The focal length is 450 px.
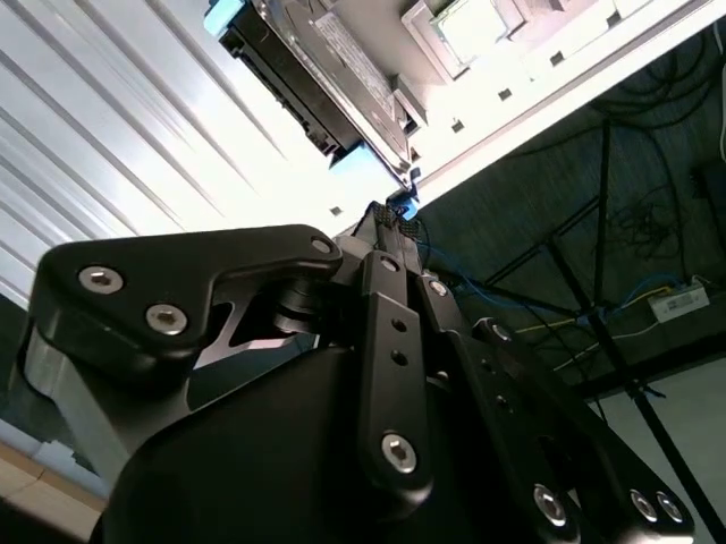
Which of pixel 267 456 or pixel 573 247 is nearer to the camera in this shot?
pixel 267 456

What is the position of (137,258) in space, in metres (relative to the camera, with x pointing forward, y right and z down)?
(0.080, -0.040, -0.002)

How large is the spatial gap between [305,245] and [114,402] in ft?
0.184

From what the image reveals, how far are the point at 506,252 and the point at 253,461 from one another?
1346 mm

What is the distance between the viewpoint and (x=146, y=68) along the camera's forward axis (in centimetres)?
32.6

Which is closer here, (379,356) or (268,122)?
(379,356)

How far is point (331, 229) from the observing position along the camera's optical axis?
0.394 m

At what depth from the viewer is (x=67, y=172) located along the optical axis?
0.376 meters

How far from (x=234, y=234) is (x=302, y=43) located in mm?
112

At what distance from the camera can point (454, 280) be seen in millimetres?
1386

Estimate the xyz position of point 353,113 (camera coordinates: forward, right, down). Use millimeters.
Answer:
(188, -3, -66)

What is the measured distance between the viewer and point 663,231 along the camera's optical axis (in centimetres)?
126.7

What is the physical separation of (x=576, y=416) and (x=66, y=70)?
0.397 m

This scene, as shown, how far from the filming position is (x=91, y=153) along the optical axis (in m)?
0.365

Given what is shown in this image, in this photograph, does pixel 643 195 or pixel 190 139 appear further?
pixel 643 195

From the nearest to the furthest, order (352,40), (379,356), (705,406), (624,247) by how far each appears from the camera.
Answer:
(379,356)
(352,40)
(624,247)
(705,406)

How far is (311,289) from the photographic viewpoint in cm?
11.0

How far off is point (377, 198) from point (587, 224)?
1.240 metres

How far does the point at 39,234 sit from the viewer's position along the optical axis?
0.413 m

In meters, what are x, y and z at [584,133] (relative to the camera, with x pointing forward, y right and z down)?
(1.132, 0.568, -0.348)

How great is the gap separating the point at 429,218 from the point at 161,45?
40.72 inches

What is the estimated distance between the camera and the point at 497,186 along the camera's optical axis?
122.4 centimetres

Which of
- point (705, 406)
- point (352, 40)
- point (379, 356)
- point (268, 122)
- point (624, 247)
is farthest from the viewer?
point (705, 406)
